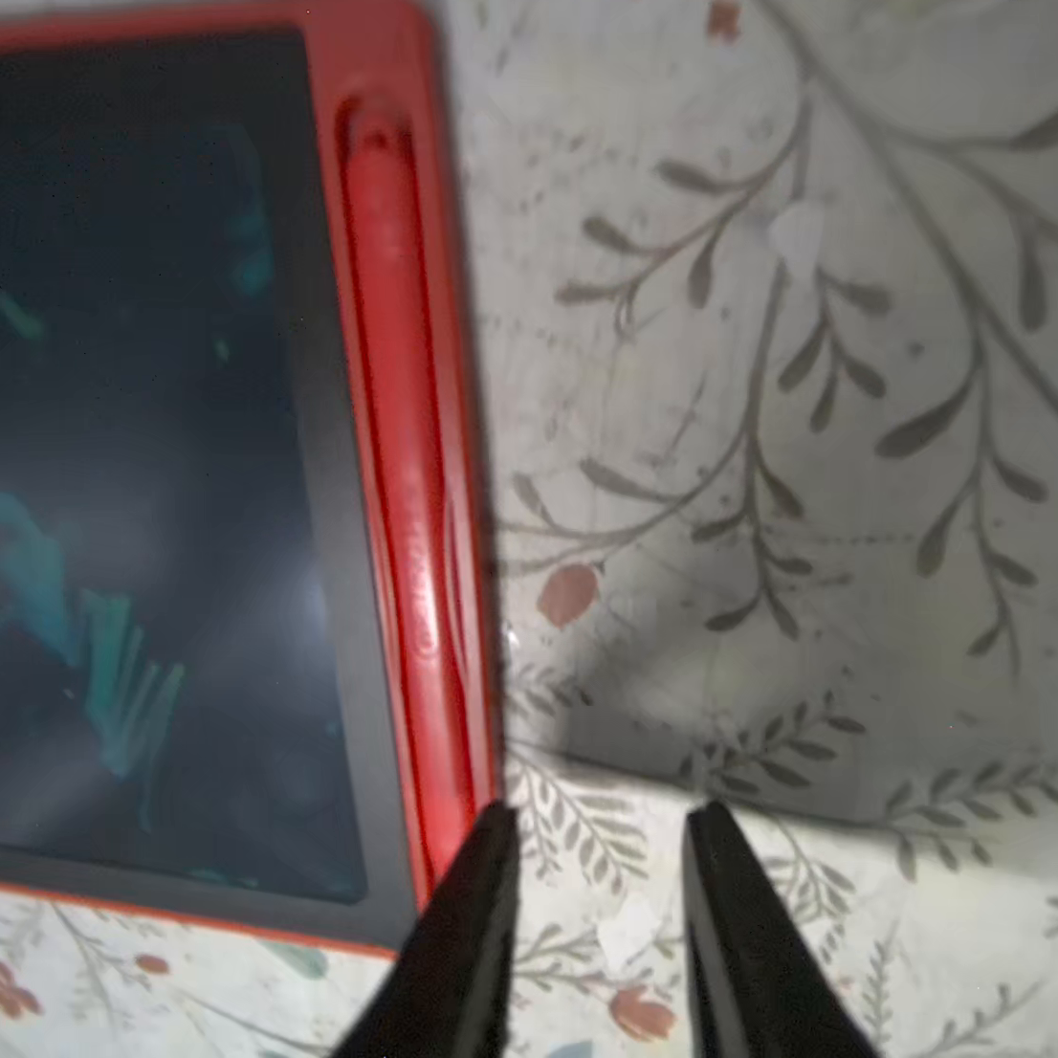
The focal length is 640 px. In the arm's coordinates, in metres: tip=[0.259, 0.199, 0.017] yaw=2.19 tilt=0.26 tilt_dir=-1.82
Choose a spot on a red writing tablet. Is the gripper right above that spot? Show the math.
Red writing tablet: at (22, 408)
Going straight down, the gripper lands at: (627, 793)
Error right in the image ~ -0.093 m
Error up in the image ~ 0.057 m
Image right, in the arm's axes = (cos(yaw), sin(yaw)) = (cos(2.19), sin(2.19)) = (-0.580, 0.814)
Image up, in the arm's axes = (-sin(yaw), cos(yaw)) = (-0.814, -0.580)
Move = error right * image right + error up * image up = -0.093 * (-0.580, 0.814) + 0.057 * (-0.814, -0.580) = (0.008, -0.109) m
Target = tip + move = (0.259, 0.199) + (0.008, -0.109) = (0.267, 0.090) m
Length of the move = sqrt(0.008**2 + (-0.109)**2) = 0.109 m
Lined up (within 0.02 m)? 0.109 >= 0.02, so no
